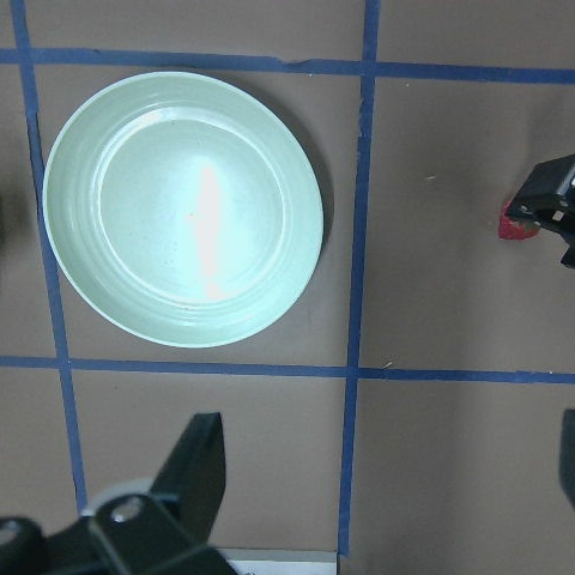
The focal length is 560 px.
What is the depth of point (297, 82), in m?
0.396
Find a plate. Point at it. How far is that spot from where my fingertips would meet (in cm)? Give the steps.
Where the fingertips would meet: at (391, 422), depth ≈ 15.9 cm
Plate: at (182, 209), depth ≈ 41.9 cm
Ahead = object depth - fingertip depth = 41.9 - 15.9 = 26.0 cm
Right of the fingertips ≈ -13.7 cm
Down from the fingertips ≈ -9.6 cm
Distance = √(ahead² + right² + down²) = √(26.0² + (-13.7)² + (-9.6)²) = 30.9 cm
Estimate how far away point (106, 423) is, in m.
0.484
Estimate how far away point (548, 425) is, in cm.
49.0
